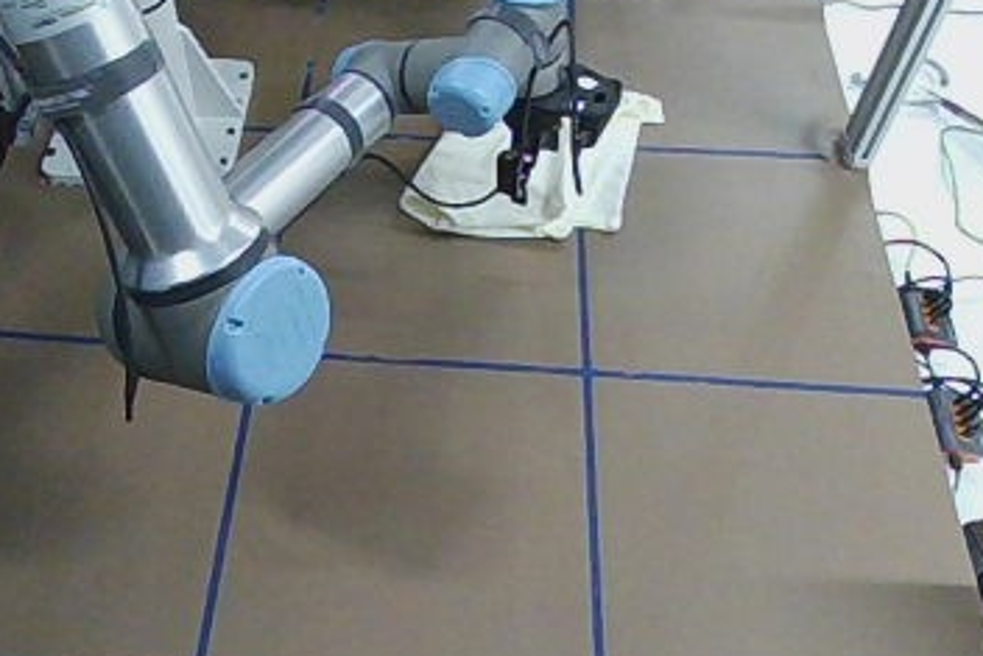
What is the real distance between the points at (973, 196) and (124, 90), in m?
1.37
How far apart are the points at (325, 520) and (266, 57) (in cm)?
80.3
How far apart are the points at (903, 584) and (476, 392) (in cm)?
50.0
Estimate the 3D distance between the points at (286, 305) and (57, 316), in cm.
60.9
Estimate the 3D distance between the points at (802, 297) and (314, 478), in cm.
66.3
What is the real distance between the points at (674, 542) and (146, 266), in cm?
65.0
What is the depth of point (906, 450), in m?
1.17
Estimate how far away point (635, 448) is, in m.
1.18
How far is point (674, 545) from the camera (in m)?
1.10
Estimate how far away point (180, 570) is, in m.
1.09
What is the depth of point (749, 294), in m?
1.30
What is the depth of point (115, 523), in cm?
111.6
